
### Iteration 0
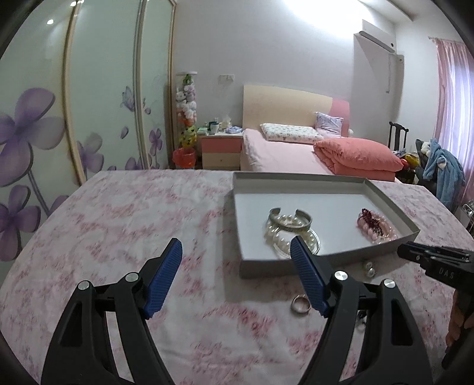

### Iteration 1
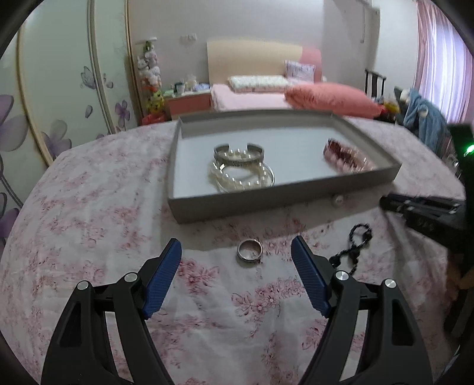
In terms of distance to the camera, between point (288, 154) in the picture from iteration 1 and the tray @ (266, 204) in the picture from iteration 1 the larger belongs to point (288, 154) in the picture from iteration 1.
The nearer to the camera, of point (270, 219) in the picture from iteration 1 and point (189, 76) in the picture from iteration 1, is point (270, 219) in the picture from iteration 1.
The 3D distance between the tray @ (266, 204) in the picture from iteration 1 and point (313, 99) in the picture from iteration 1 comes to 1178 mm.
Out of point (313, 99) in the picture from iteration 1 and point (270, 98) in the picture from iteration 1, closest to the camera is point (313, 99) in the picture from iteration 1.
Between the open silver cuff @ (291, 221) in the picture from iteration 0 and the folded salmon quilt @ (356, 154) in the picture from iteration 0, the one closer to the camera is the open silver cuff.
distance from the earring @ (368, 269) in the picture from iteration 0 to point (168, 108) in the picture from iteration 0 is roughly 2258 mm
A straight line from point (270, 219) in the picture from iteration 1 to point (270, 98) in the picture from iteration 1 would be 1573 mm long.
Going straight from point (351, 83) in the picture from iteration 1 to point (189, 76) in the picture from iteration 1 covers 2407 mm.
